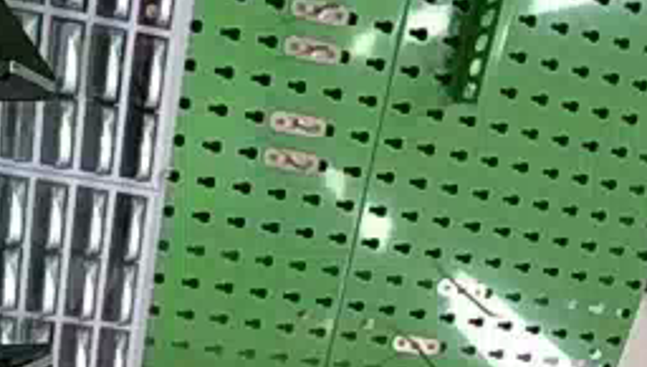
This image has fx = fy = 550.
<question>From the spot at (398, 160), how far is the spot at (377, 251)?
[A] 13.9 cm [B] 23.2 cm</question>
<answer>[A]</answer>
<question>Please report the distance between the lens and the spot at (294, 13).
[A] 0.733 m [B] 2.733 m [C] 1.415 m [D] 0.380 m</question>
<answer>[A]</answer>
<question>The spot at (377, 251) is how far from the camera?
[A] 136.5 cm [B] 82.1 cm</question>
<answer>[B]</answer>
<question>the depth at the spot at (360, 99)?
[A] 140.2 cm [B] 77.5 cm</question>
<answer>[B]</answer>
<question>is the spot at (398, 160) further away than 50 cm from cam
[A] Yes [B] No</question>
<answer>[A]</answer>
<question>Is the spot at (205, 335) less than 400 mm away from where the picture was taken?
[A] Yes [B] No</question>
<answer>[B]</answer>
